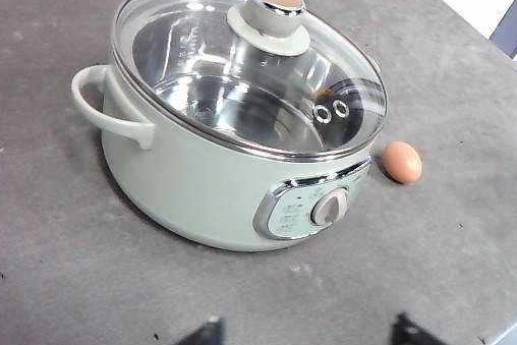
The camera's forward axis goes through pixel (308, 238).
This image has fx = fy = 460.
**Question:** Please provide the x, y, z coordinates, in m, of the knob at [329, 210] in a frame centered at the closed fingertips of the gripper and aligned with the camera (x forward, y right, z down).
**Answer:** 0.262, 0.018, -0.051

